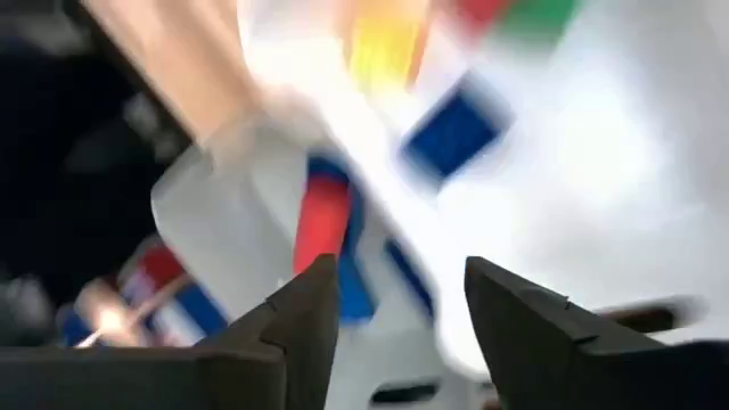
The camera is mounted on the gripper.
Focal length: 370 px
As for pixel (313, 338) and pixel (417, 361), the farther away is pixel (417, 361).
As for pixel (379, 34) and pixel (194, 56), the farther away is pixel (194, 56).
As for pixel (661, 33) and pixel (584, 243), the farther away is pixel (584, 243).
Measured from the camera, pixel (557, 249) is 21.4cm away.
